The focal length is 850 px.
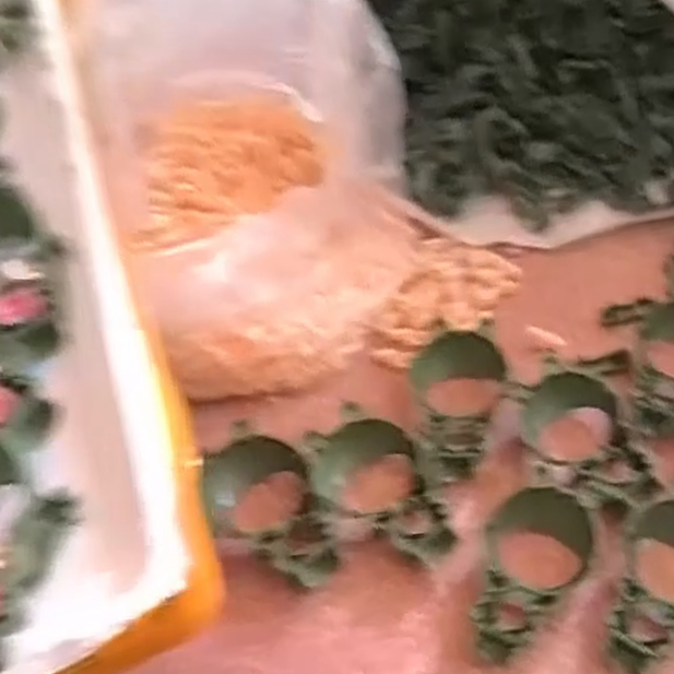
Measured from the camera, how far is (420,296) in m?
0.56

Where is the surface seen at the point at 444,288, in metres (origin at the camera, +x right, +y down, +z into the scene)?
(0.073, -0.031, 0.565)

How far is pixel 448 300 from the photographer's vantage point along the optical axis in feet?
1.85

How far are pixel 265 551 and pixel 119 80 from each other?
10.84 inches

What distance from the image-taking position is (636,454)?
448mm

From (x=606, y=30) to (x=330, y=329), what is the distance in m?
0.32

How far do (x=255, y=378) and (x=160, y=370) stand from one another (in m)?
0.14

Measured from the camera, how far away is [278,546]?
46.0 centimetres

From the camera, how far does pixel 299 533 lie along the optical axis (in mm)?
463

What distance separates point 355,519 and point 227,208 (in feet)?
0.83

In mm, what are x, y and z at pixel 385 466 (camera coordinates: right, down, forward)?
(29, 76, 492)

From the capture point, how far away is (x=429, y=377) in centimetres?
50.4

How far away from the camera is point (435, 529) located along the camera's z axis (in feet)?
1.45

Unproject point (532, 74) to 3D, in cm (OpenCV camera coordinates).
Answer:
(15.2, -20.0, 65.3)

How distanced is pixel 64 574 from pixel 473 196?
1.285 feet

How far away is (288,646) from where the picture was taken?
440 millimetres

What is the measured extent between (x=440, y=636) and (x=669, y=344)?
22.8cm

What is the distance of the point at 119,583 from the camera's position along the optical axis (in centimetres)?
32.3
